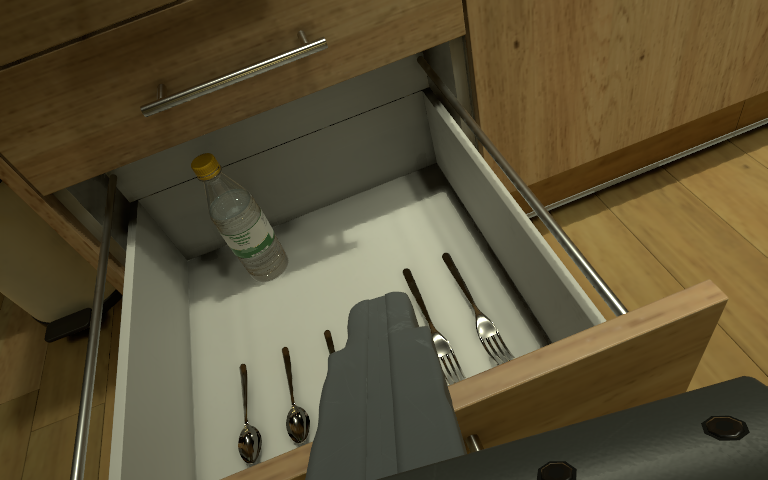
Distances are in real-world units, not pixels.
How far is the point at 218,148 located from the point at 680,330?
0.608 metres

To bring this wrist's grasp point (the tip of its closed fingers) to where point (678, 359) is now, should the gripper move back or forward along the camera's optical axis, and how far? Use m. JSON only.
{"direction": "forward", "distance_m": 0.190}

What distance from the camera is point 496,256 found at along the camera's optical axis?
705 millimetres

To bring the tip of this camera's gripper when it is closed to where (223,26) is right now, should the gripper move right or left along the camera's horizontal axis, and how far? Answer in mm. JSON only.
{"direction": "left", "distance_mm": 166}

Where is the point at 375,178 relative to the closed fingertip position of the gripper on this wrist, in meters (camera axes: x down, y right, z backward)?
(-0.132, -0.015, -0.663)

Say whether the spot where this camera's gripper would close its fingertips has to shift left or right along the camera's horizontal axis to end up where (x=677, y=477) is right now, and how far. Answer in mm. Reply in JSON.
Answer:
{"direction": "right", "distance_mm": 31}

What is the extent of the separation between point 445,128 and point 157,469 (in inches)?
21.03

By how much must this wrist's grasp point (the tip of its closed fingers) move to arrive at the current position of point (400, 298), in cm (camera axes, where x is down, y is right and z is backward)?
(-1.2, 0.4, 1.2)

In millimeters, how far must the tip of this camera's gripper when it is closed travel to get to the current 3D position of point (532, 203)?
349

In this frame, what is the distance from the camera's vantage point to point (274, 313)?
0.730 meters

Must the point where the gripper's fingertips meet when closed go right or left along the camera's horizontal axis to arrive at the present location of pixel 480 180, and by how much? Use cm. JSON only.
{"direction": "right", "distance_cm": 11.8}

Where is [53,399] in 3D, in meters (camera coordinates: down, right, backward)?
(0.298, -0.617, -0.959)

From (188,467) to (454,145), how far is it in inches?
20.28

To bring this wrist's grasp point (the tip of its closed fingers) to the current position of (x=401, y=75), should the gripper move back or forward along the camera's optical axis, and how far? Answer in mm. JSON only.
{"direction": "forward", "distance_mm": 550}

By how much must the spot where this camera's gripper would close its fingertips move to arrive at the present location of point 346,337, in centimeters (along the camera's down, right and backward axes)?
(9.7, -5.0, -49.3)

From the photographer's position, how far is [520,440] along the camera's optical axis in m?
0.070

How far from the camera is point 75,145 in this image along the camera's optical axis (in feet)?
1.855

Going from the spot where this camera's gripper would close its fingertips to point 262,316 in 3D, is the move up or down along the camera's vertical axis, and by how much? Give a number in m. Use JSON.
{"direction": "down", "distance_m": 0.078}

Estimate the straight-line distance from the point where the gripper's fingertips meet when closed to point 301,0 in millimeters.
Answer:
456

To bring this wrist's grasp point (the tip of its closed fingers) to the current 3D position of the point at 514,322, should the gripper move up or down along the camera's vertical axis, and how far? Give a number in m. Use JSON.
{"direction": "down", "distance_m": 0.071}
